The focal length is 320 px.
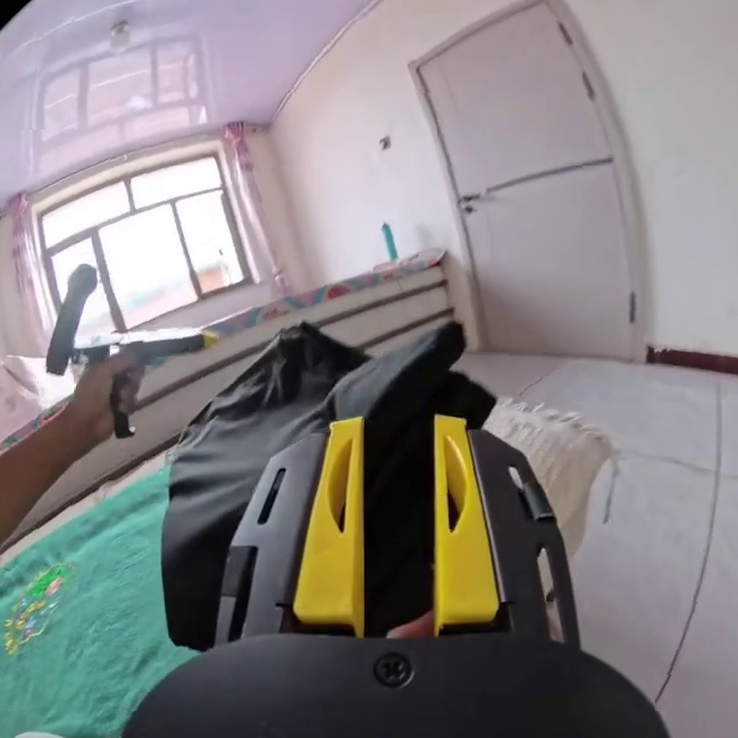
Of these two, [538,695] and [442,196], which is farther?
[442,196]

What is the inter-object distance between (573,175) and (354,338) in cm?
209.8

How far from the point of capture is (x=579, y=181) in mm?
1819

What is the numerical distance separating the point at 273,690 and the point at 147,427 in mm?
2225

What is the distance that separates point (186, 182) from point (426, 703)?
5.058 meters

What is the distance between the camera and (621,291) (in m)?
1.892

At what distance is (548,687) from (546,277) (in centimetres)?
285.7

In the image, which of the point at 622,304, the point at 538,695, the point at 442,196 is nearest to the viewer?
the point at 538,695

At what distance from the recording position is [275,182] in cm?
404.5

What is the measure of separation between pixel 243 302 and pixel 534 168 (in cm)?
354.0

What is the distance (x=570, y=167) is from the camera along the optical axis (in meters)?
1.831

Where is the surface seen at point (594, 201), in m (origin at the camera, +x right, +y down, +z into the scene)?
(1.548, -1.290, 1.801)

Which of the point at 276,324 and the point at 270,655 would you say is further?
the point at 276,324

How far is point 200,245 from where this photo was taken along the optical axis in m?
3.813

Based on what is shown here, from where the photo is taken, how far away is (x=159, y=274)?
11.726ft

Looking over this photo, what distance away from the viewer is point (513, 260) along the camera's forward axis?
2540mm

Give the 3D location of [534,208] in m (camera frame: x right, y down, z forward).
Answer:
(1.262, -1.341, 2.211)

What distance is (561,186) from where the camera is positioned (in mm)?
1951

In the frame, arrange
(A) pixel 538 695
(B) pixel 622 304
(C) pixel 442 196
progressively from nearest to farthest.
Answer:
(A) pixel 538 695, (B) pixel 622 304, (C) pixel 442 196

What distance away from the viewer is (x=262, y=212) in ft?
12.803

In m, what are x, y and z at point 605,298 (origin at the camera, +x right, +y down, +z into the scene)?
(1.774, -0.623, 2.016)

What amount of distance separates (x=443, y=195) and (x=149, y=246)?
11.463 feet

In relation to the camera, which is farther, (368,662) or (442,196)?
(442,196)
